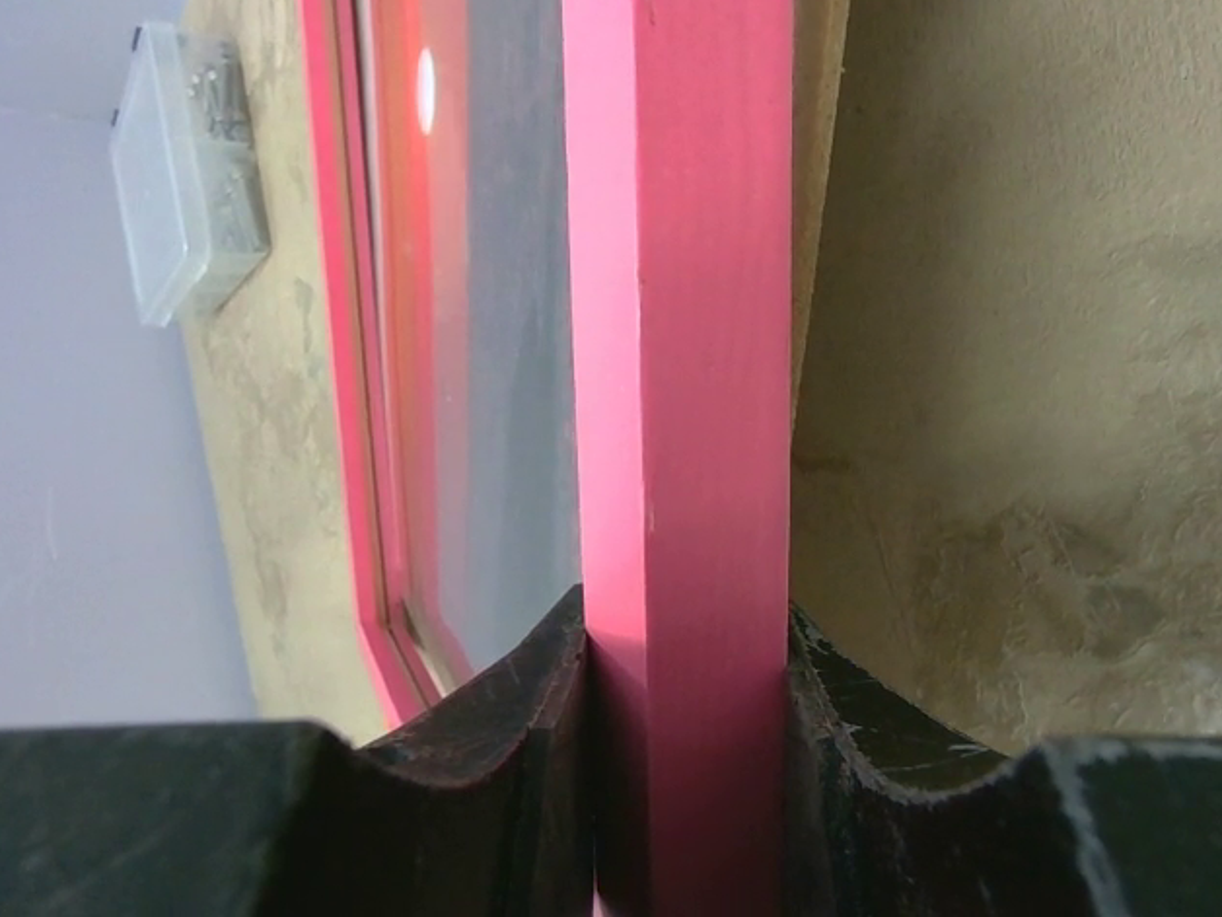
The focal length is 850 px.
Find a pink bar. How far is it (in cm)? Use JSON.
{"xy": [674, 45], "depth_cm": 9.0}
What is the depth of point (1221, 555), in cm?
13.1
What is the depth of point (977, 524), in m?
0.162
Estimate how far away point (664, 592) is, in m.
0.098
